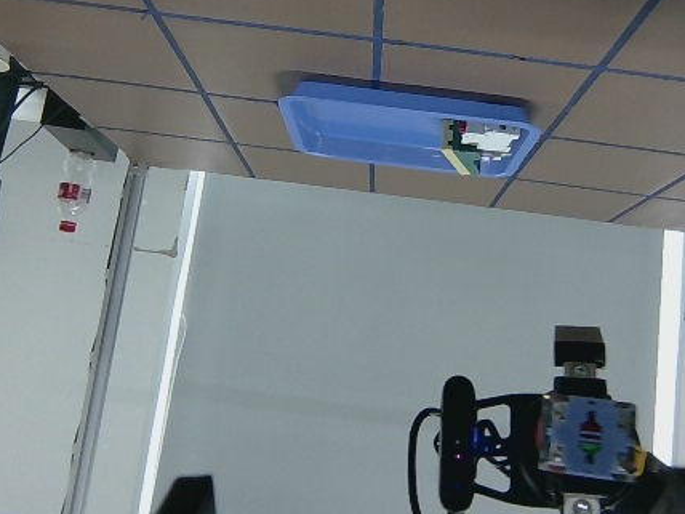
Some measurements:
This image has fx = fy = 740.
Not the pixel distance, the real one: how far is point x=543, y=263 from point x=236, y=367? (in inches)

Approximately 44.3 in.

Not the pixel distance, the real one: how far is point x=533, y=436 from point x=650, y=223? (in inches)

Approximately 43.2 in.

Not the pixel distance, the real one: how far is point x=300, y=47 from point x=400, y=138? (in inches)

Approximately 12.4 in.

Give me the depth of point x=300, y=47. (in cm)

Its depth is about 82.3 cm.

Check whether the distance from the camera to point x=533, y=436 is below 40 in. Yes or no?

yes

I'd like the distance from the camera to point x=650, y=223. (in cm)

Looks like 143.1 cm.

